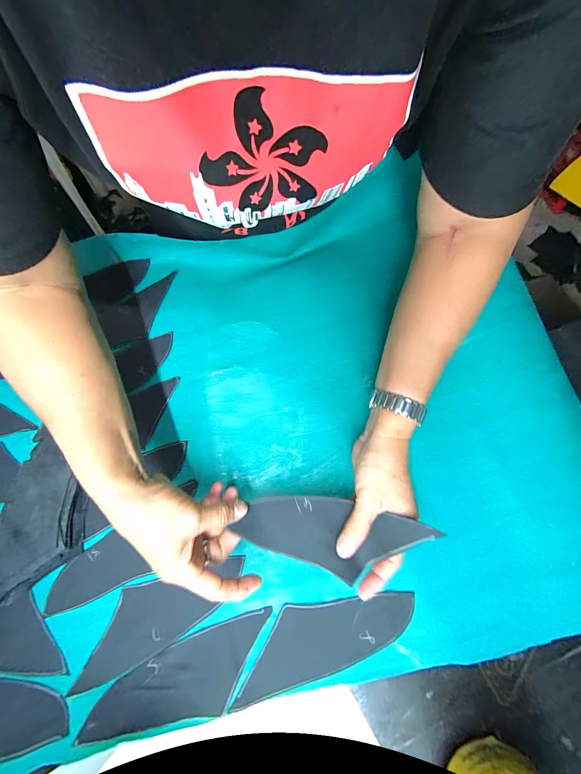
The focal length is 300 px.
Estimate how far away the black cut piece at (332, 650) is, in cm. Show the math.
Edges: (230, 712), (413, 595)
Physical size ≈ 22.6 cm
Size in the image = √((413 - 230)² + (712 - 595)²) = 217 px
Depth = focal length × physical size / size in the image = 300 × 22.6 / 217 = 31.2 cm
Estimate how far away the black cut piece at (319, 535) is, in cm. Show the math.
Edges: (230, 527), (443, 536)
Physical size ≈ 20.1 cm
Size in the image = √((443 - 230)² + (536 - 527)²) = 213 px
Depth = focal length × physical size / size in the image = 300 × 20.1 / 213 = 28.3 cm
